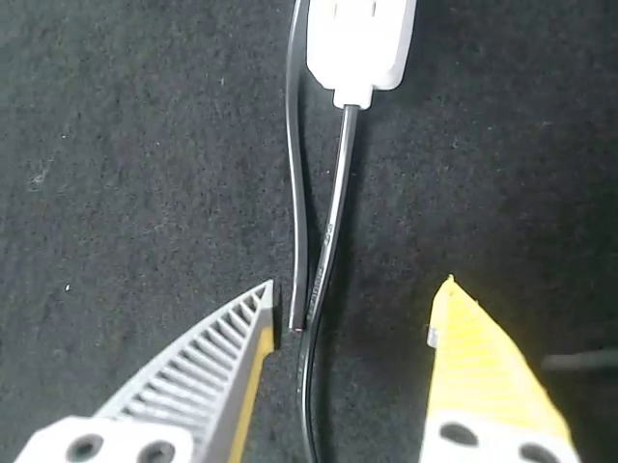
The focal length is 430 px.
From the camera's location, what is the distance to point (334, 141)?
14.4 centimetres

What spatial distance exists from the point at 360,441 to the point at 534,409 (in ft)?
0.218

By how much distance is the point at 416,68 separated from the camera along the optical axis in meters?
0.137

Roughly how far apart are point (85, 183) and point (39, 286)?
0.047 meters

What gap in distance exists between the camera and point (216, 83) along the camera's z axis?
16.1 cm

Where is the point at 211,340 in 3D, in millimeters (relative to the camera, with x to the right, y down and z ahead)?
(-23, 25, 103)

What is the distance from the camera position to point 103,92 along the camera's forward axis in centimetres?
17.8

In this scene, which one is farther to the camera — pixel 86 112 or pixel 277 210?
pixel 86 112

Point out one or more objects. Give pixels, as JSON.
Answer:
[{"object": "black cord", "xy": [328, 223]}]

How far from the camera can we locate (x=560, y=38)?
12.6 cm

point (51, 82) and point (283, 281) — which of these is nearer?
point (283, 281)

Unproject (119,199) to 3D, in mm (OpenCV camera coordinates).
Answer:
(-74, -13, 171)

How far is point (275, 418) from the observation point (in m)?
0.141

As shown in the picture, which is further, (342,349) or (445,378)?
(342,349)

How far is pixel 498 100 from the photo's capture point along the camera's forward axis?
0.129 metres

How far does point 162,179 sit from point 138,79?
0.043 m

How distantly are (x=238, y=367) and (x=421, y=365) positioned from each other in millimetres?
60

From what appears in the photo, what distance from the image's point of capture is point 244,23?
0.160 meters
